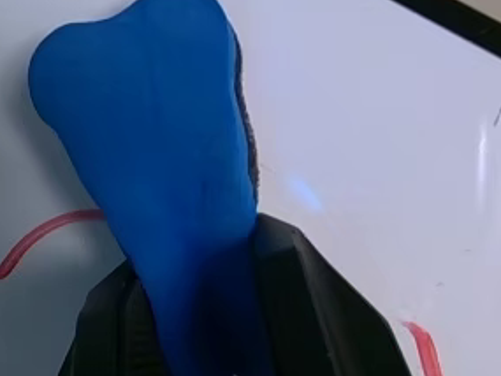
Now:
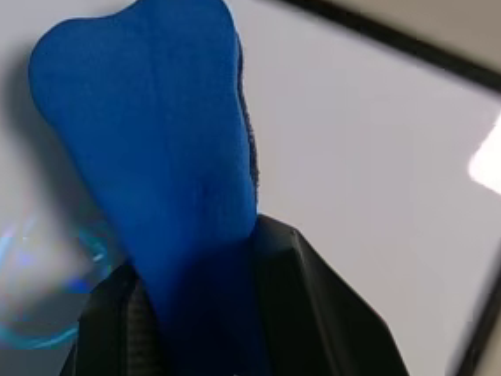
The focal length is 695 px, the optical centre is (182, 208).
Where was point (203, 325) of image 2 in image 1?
moved
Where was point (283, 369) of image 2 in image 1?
on the gripper
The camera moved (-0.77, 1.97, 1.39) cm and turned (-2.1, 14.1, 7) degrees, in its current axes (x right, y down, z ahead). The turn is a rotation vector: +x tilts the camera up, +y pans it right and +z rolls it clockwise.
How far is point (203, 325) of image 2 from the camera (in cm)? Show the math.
In image 1: it moved, so can't triangulate
Depth: about 13.4 cm
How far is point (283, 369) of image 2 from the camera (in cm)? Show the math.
In image 1: it moves with the camera, so can't triangulate
Depth: about 9.3 cm
